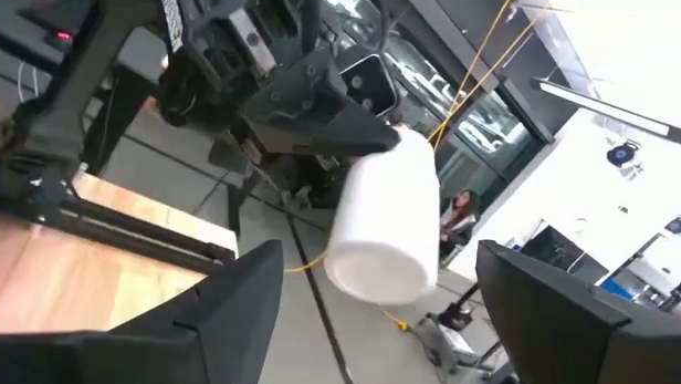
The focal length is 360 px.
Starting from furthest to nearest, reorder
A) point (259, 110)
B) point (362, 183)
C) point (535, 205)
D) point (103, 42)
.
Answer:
1. point (535, 205)
2. point (103, 42)
3. point (259, 110)
4. point (362, 183)

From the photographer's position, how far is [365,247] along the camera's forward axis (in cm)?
11.5

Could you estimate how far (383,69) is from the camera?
0.252 metres

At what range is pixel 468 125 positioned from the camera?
4709 mm

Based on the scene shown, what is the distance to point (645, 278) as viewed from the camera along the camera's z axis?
4043 mm

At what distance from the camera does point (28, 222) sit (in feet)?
1.787

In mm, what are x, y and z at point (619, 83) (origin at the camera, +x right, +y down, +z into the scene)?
(2932, -1139, 3628)

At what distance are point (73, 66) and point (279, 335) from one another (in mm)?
1848

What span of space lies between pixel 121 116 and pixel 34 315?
2.325 feet

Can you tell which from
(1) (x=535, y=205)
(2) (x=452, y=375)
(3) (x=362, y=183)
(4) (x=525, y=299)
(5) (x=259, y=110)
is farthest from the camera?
(1) (x=535, y=205)

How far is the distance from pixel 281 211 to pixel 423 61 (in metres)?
2.384

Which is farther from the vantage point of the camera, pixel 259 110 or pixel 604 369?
pixel 259 110

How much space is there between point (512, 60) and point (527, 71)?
0.271 m

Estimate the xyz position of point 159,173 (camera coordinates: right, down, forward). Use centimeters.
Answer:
(-128.0, -13.4, 256.8)

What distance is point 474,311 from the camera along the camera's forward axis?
3.733 metres

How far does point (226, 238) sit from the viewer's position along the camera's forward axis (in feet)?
2.734

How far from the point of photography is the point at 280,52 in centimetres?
19.7

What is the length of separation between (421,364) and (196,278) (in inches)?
103.31

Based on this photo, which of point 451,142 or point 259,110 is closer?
point 259,110

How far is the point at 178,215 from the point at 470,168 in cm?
476.3

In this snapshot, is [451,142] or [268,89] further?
[451,142]

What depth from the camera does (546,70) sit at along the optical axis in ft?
13.632

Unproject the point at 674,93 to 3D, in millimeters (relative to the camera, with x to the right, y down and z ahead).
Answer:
(3131, -922, 3221)
